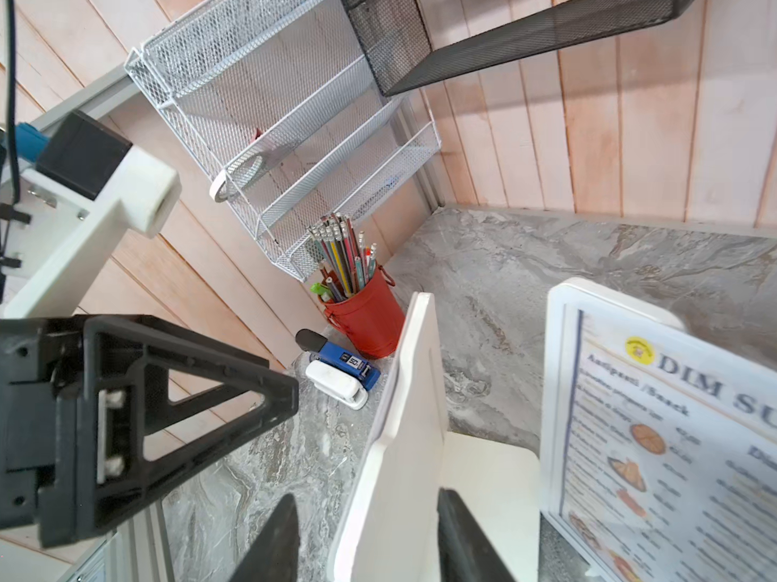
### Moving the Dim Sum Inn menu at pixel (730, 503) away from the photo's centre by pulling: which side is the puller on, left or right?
right

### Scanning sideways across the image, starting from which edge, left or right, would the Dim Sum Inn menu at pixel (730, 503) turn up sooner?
right

